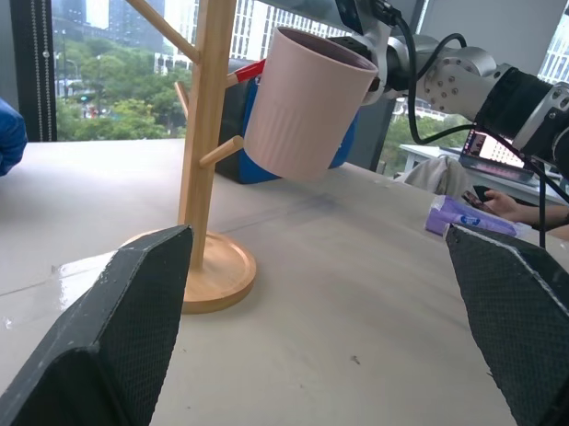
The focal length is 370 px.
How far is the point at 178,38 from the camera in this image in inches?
8.73

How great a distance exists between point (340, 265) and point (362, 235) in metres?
0.099

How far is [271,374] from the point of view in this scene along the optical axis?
23.4cm

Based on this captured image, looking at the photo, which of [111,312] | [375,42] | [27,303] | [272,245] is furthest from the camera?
[272,245]

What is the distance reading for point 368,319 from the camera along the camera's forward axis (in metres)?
0.308

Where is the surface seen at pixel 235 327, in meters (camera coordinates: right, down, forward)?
(-0.036, 0.085, 0.269)

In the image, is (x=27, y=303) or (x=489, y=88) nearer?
(x=27, y=303)

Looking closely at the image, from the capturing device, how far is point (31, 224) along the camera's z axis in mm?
332

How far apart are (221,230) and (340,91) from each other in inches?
8.73

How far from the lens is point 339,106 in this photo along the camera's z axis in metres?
0.247

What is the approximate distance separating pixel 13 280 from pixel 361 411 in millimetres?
258

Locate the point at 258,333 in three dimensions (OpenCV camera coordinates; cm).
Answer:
(-1.9, 8.9, 26.8)

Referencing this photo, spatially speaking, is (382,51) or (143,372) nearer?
(143,372)

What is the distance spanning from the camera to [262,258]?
0.370 meters

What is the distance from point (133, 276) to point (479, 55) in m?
0.397

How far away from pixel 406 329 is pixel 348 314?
5.0 centimetres

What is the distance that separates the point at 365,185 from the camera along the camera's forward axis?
0.683m

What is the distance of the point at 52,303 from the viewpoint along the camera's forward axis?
25.0 centimetres

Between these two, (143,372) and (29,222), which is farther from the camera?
(29,222)

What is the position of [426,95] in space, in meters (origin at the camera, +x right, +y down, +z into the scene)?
(0.151, -0.125, 0.382)

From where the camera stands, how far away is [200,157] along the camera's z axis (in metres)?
0.261

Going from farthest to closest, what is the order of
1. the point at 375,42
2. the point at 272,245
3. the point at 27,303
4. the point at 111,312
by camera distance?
the point at 272,245
the point at 375,42
the point at 27,303
the point at 111,312

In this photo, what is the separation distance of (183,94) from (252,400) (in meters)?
0.214
